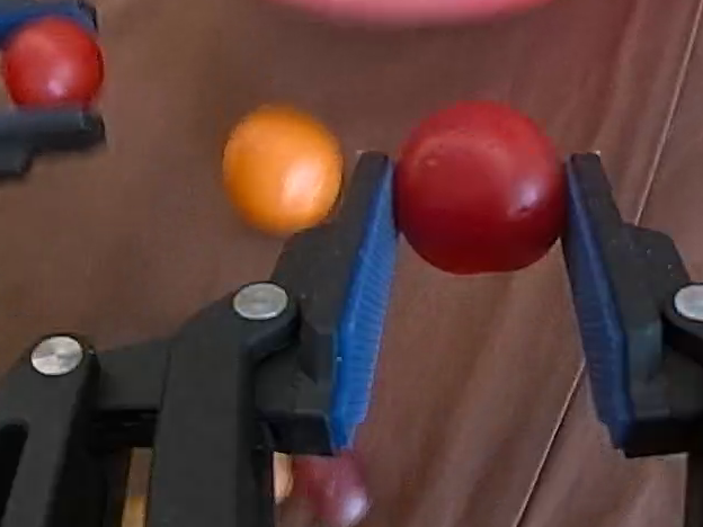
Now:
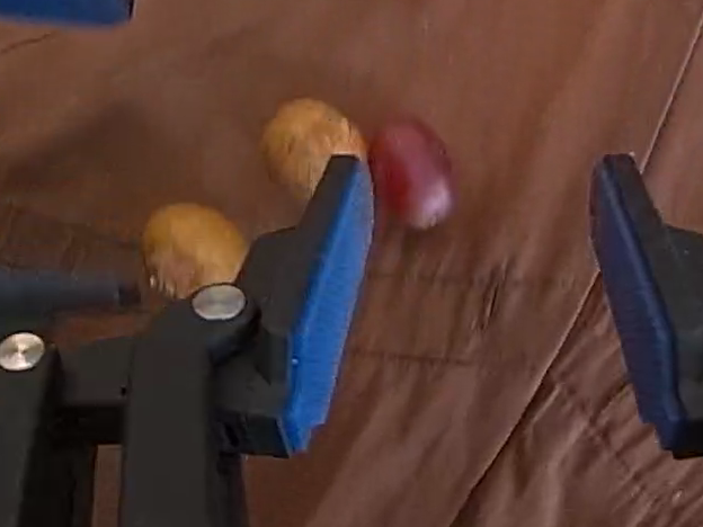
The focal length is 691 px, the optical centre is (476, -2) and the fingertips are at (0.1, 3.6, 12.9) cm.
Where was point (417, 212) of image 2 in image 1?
[339, 515]
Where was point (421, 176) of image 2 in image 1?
[341, 483]
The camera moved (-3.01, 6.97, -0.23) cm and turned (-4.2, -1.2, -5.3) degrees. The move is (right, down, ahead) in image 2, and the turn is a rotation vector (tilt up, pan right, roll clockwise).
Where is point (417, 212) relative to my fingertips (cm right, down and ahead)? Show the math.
In image 1: (339, 515)
Lens distortion: too large to triangulate
Depth by eye ~ 14.8 cm
Right of the camera ~ -1.3 cm
Down from the camera ~ 4.8 cm
Offset = (right, down, depth) - fingertips = (-1.3, 4.8, 14.8) - (0.1, 3.6, 12.9) = (-1.4, 1.2, 1.9) cm
If I closed now, would that point be between the fingertips? no
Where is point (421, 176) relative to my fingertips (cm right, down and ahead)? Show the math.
In image 1: (341, 483)
Lens distortion: too large to triangulate
Depth by eye ~ 15.1 cm
Right of the camera = (x - centre x) * depth / focal length = (421 - 476) * 15.1 / 691 = -1.2 cm
Down from the camera = (y - centre y) * depth / focal length = (176 - (-2)) * 15.1 / 691 = 3.9 cm
Offset = (right, down, depth) - fingertips = (-1.2, 3.9, 15.1) - (0.1, 3.6, 12.9) = (-1.3, 0.3, 2.2) cm
If I closed now, would that point be between the fingertips? no
